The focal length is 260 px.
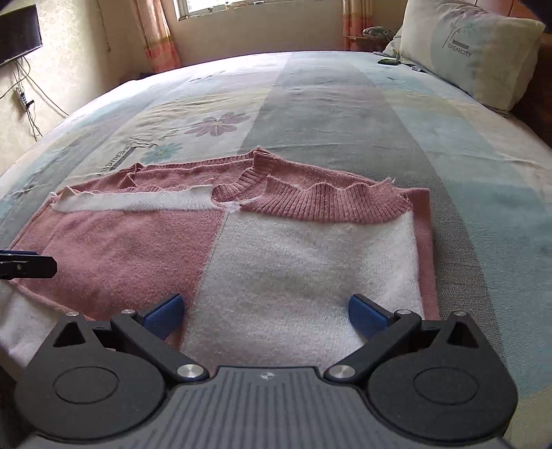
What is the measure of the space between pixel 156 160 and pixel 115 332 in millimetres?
321

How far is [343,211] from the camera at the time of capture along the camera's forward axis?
188 millimetres

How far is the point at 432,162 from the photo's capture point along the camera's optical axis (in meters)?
0.25

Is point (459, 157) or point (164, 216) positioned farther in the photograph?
point (459, 157)

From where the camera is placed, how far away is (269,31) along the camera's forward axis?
1807 mm

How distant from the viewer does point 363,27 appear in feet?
5.07

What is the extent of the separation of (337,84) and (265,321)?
0.55 meters

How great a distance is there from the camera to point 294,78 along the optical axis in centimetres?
55.8

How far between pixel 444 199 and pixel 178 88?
2.535ft

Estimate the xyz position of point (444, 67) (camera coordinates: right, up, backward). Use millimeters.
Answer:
(554, 527, -524)

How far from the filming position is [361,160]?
0.27 m

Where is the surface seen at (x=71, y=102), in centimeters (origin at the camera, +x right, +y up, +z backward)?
(-165.4, 112.3, -146.1)

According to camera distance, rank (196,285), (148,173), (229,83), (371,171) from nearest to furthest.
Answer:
(196,285) < (371,171) < (148,173) < (229,83)

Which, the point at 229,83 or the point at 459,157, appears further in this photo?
the point at 229,83

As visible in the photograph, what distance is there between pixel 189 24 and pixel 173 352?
2809 mm

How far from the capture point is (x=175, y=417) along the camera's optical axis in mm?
39

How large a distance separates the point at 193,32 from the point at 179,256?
269.5 cm

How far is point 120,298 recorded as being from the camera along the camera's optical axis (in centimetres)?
14.9

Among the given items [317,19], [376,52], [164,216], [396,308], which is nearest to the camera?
[396,308]

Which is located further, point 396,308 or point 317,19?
point 317,19

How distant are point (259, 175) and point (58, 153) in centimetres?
64.4

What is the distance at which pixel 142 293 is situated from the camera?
151 millimetres

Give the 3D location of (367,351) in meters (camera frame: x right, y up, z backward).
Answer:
(0.028, -0.032, -0.063)
